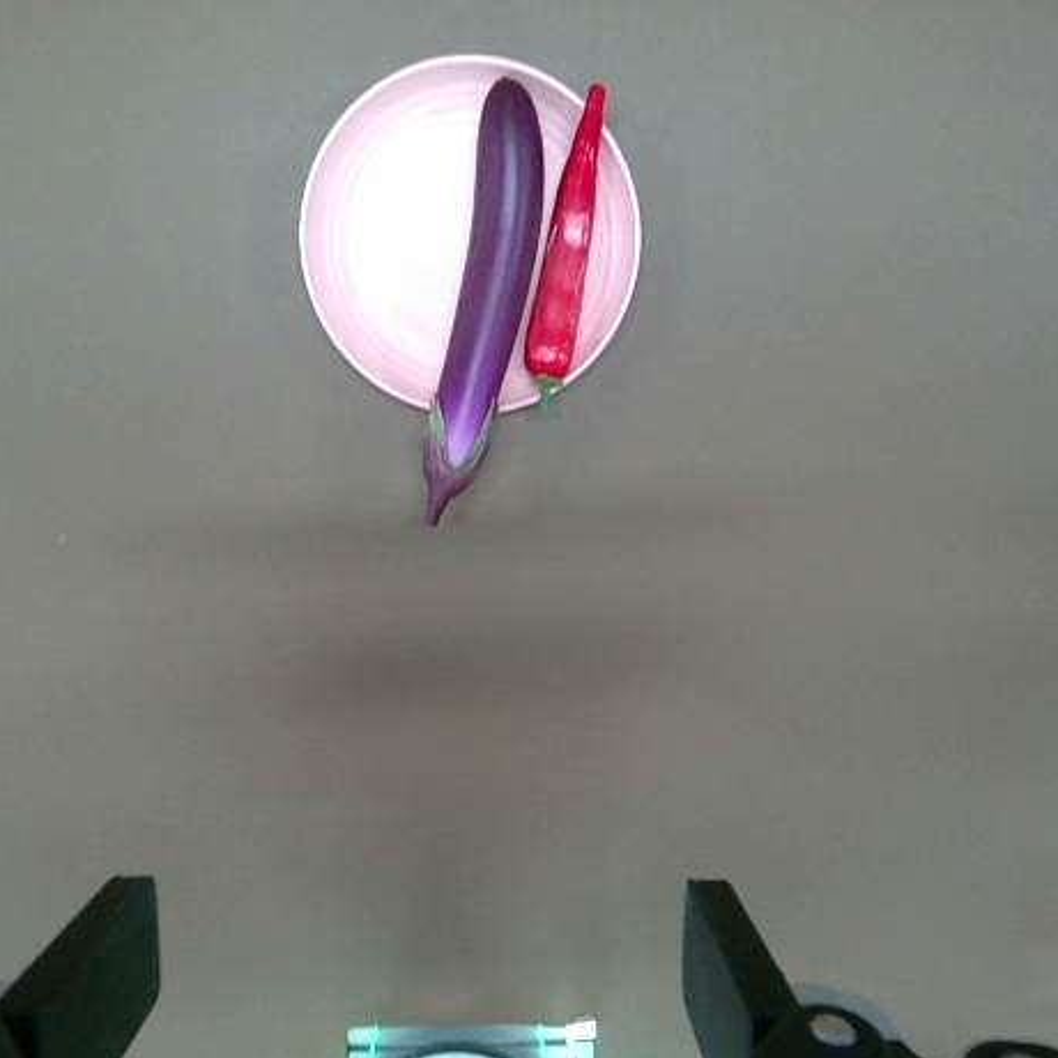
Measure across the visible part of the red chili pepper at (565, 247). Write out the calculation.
True size ≈ 17.6 cm
Endpoints: (540, 403), (591, 87)
Size in the image = √((591 - 540)² + (403 - 87)²) = 320 px
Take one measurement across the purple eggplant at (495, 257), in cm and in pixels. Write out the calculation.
True size ≈ 22.9 cm
Endpoints: (454, 495), (525, 91)
Size in the image = √((525 - 454)² + (495 - 91)²) = 410 px
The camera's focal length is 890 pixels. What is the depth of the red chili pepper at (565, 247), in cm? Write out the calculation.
Depth = focal length · true size / size in the image = 890 · 17.6 / 320 = 49.0 cm
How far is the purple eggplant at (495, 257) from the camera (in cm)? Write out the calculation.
Depth = focal length · true size / size in the image = 890 · 22.9 / 410 = 49.7 cm
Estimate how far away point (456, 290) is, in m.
0.541
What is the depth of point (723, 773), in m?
0.636
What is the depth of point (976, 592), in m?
0.599
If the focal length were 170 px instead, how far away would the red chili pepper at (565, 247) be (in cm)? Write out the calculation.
Depth = focal length · true size / size in the image = 170 · 17.6 / 320 = 9.4 cm
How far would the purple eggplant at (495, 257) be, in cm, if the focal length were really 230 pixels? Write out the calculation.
Depth = focal length · true size / size in the image = 230 · 22.9 / 410 = 12.8 cm
